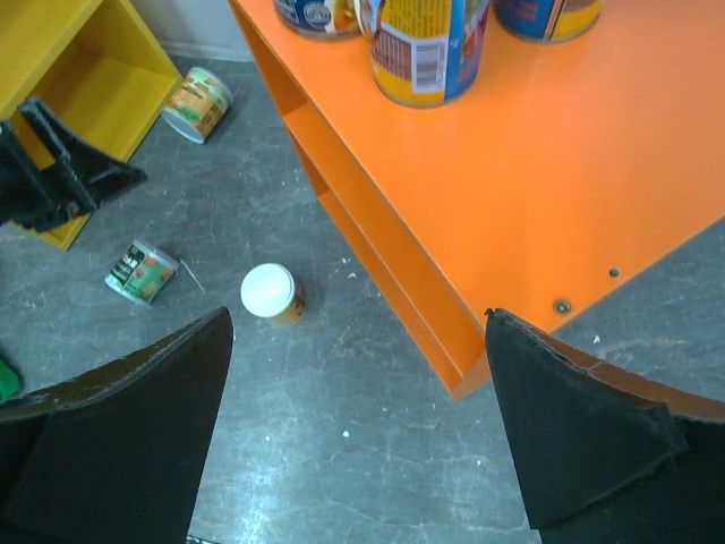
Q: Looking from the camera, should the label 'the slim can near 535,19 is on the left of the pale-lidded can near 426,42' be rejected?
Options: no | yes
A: yes
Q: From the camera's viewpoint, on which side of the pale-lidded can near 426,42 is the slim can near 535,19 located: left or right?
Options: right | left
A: right
